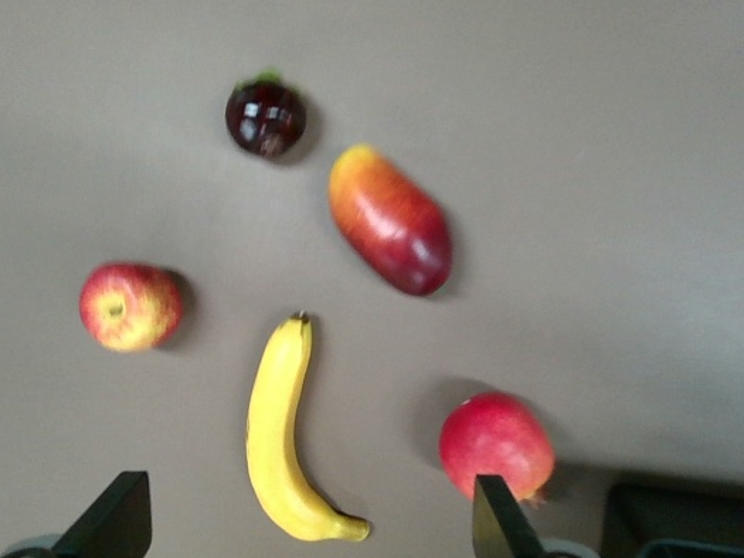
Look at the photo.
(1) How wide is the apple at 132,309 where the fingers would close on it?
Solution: roughly 76 millimeters
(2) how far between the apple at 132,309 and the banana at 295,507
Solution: The distance is about 201 millimeters.
